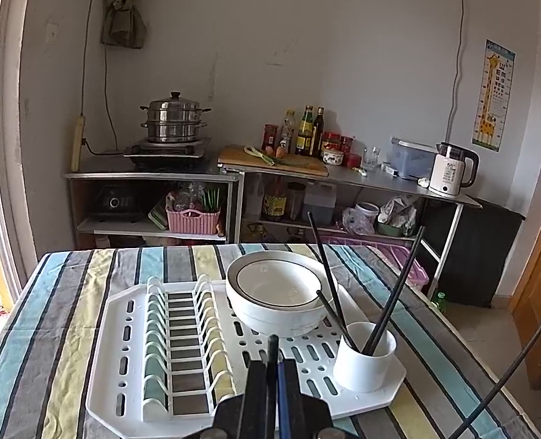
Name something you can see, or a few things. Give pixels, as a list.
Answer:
- black chopstick (269, 432)

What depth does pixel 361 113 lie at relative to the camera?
1692mm

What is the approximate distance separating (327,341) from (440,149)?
4.141ft

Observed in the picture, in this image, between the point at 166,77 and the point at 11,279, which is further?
the point at 166,77

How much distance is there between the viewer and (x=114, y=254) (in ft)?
2.040

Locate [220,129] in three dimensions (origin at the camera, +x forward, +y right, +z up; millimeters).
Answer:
(1695, -252, 472)

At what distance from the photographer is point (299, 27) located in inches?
60.53

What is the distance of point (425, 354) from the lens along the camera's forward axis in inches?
17.89

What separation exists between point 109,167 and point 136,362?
3.790ft

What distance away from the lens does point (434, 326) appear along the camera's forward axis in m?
0.524

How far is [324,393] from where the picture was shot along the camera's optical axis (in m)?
0.359

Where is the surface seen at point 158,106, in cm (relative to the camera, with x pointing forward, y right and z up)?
(133.8, -46.7, 49.7)

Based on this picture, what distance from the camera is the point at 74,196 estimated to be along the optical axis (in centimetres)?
130.9

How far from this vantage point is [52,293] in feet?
1.595

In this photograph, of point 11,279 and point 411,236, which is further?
point 411,236

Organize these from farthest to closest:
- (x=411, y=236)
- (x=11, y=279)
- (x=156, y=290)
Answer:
(x=411, y=236), (x=11, y=279), (x=156, y=290)

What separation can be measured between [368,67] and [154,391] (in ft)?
5.758

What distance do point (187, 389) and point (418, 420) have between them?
11.33 inches
